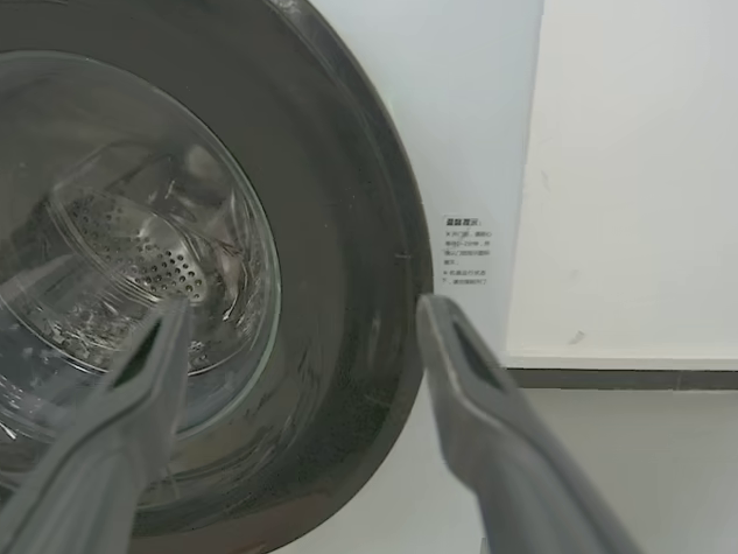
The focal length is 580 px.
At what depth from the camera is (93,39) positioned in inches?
12.49

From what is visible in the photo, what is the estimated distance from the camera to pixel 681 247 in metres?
1.00

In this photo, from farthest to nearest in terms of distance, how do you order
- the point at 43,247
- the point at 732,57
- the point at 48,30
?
the point at 732,57 → the point at 43,247 → the point at 48,30

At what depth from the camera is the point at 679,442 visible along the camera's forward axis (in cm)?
98.4

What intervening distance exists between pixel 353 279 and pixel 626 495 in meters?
0.71

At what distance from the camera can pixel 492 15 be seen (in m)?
0.34

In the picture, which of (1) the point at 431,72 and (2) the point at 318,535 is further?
(2) the point at 318,535

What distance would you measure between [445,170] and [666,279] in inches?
31.23

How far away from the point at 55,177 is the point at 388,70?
0.839 ft

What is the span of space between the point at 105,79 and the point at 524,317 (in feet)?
2.77

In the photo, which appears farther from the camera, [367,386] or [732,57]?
[732,57]

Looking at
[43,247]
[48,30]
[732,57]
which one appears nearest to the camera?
[48,30]

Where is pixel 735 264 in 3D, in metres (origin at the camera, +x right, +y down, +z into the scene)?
(0.592, -0.021, 1.009)

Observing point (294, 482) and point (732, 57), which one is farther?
point (732, 57)

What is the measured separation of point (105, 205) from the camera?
0.42 m

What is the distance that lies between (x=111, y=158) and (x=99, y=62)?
0.08 m

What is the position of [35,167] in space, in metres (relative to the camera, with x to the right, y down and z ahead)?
(-0.246, -0.081, 0.399)

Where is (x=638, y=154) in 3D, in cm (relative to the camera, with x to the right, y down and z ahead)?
(40.7, -18.7, 93.4)

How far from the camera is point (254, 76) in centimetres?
31.1

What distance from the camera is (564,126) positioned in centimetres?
91.8

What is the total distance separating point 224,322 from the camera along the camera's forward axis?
17.55 inches

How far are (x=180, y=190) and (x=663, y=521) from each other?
78.8 cm

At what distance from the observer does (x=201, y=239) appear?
1.395ft
